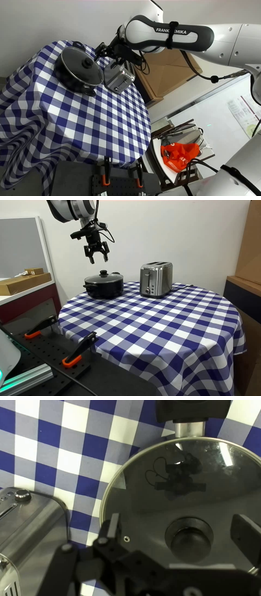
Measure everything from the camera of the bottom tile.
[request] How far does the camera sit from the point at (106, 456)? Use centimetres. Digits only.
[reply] 36.5
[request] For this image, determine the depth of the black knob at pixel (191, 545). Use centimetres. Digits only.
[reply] 22.4
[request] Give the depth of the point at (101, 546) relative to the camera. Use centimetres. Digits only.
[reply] 11.1
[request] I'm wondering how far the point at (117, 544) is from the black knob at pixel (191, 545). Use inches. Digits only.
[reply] 5.4
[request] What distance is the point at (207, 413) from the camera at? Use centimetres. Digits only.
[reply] 21.2
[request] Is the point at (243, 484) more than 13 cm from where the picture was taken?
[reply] Yep
